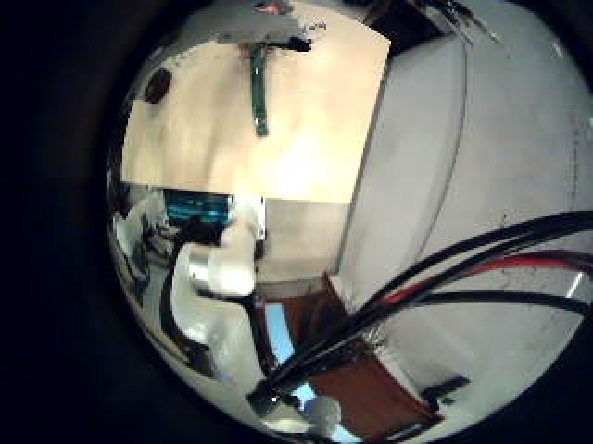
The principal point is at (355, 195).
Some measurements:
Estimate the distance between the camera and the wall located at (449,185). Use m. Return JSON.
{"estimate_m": 0.614}
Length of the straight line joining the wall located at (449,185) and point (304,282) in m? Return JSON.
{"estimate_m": 1.711}
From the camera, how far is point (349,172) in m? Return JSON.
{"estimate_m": 0.518}
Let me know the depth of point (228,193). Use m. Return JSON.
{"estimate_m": 0.331}
